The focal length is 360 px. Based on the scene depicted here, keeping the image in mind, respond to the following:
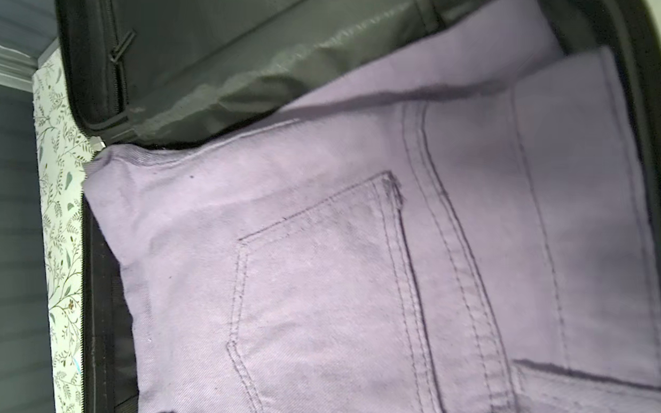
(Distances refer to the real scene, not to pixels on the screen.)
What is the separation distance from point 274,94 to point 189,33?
0.319 ft

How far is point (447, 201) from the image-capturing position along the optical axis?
159 mm

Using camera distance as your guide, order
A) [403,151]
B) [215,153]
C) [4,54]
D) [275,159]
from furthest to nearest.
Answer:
[4,54]
[215,153]
[275,159]
[403,151]

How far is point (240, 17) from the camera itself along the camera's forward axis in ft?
0.786

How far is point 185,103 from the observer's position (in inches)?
9.53

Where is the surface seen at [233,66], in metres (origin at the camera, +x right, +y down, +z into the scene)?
(-0.058, -0.077, 0.219)

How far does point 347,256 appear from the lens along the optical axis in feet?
0.632

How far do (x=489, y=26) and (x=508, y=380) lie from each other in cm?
13.8

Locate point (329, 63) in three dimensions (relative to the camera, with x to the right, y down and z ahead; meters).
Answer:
(-0.001, -0.071, 0.198)

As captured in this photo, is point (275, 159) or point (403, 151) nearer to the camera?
point (403, 151)

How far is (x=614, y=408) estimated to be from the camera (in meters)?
0.125

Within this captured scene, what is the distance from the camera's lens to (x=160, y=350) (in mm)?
273

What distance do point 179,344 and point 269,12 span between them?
0.221 m

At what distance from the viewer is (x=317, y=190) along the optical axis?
0.200m

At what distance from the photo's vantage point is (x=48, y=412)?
608mm

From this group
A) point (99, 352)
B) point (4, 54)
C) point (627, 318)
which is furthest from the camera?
point (4, 54)

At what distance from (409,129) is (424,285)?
0.069m

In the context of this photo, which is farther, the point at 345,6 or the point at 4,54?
the point at 4,54

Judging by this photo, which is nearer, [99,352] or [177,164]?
[177,164]

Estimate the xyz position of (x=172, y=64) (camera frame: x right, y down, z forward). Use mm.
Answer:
(-118, -99, 275)

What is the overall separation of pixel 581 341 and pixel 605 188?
54 mm

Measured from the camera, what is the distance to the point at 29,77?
69.4cm

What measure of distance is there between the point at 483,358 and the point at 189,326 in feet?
0.644
